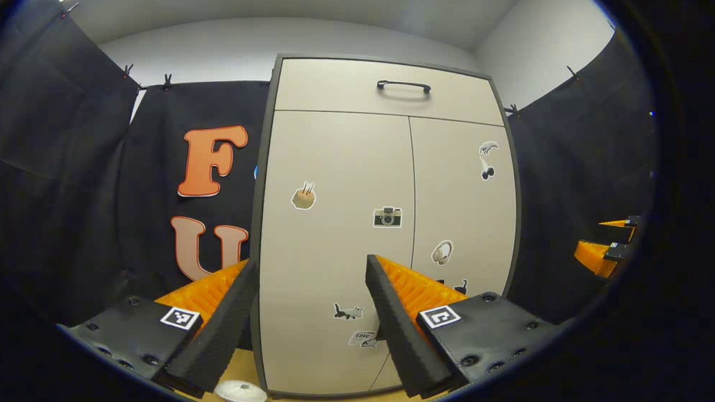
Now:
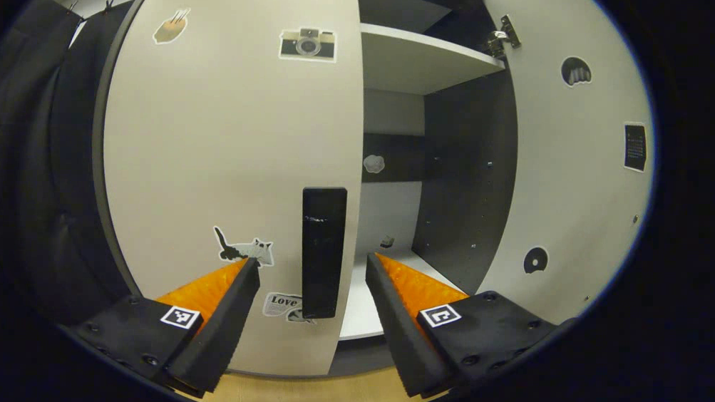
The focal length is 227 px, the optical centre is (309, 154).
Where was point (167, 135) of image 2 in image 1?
[312, 262]
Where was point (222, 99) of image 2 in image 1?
[347, 246]
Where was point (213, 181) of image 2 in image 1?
[340, 285]
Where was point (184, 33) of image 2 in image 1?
[317, 201]
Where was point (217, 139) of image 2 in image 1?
[344, 265]
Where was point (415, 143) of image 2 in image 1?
hidden
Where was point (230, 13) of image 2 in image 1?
[346, 190]
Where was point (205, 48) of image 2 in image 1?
[334, 215]
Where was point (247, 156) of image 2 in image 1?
[359, 273]
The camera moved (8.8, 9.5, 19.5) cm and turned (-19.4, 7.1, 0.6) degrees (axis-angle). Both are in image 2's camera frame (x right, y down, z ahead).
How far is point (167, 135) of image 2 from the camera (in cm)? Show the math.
In image 1: (312, 262)
Lens distortion: too large to triangulate
Estimated depth: about 17.1 cm
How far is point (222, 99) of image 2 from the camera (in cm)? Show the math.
In image 1: (347, 246)
Lens distortion: too large to triangulate
Estimated depth: about 17.2 cm
